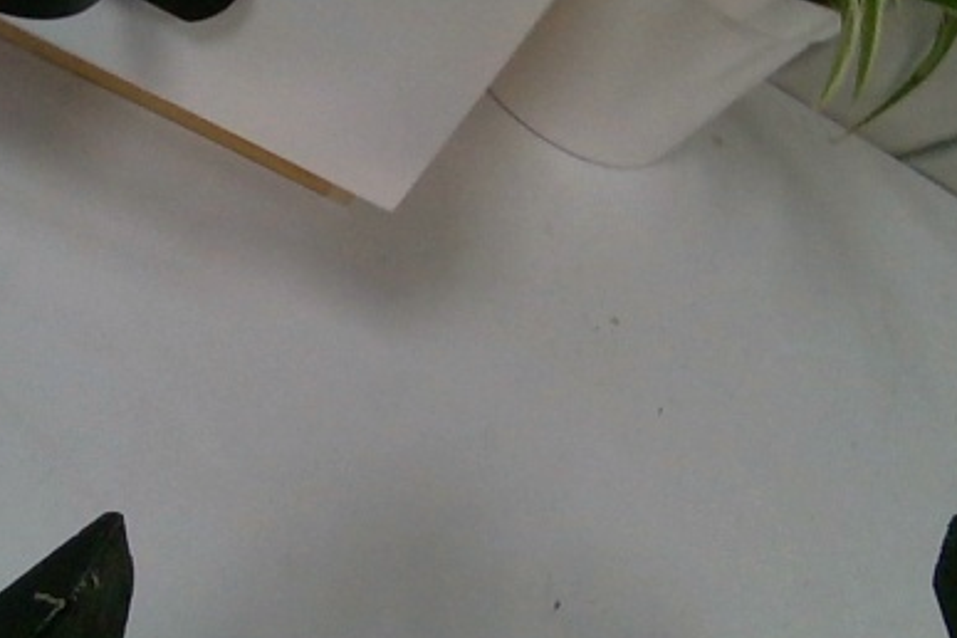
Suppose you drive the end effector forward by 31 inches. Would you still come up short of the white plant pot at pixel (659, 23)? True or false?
false
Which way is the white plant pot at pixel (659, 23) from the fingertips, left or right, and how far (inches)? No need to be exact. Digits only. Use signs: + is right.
3
